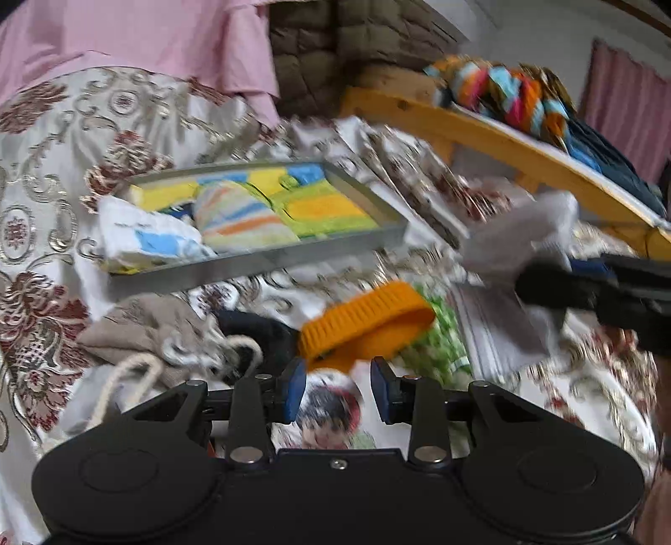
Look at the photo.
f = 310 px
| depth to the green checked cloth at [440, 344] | 23.5 centimetres |
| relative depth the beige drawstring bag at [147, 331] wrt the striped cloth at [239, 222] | -16.3 centimetres |
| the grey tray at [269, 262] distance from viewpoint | 31.7 centimetres |
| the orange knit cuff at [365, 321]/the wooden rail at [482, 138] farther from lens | the wooden rail |
